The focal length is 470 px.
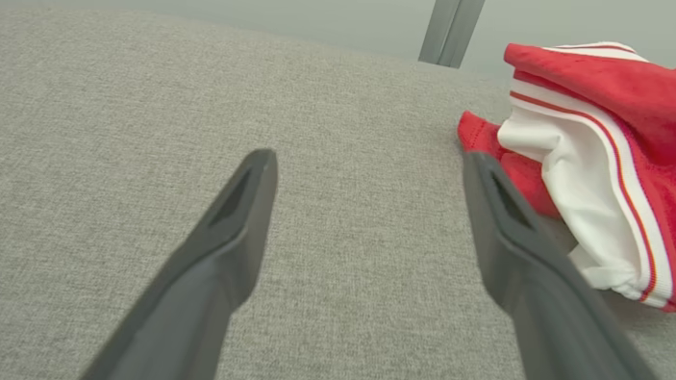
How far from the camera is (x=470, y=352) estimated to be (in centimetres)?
21.5

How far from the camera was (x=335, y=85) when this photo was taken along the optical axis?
36.9cm

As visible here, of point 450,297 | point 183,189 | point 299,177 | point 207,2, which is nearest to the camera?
point 450,297

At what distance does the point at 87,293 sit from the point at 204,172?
87 millimetres

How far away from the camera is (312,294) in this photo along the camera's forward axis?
8.73 inches

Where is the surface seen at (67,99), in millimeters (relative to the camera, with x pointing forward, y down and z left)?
(295, -58, 171)

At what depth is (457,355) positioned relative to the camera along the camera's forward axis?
21.3 cm

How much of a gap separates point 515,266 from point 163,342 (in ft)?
0.18

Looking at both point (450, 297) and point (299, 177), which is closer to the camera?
point (450, 297)

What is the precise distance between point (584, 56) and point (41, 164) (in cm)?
30.4

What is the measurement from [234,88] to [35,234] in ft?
0.53

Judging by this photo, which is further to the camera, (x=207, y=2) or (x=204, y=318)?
(x=207, y=2)

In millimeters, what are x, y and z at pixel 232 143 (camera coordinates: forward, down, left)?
(288, -29, 65)

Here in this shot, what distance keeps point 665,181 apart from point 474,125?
11.9 centimetres

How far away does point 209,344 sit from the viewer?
0.07 metres

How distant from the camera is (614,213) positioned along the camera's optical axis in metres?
0.23

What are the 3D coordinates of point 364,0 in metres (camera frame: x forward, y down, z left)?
(0.703, -0.296, -0.042)

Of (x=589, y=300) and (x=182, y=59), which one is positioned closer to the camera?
(x=589, y=300)

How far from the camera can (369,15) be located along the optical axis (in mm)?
719

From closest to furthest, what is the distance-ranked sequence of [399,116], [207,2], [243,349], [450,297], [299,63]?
[243,349], [450,297], [399,116], [299,63], [207,2]

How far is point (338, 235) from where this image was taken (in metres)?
0.25

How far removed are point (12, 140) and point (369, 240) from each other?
0.20 metres

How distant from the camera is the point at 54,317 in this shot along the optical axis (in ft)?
0.64
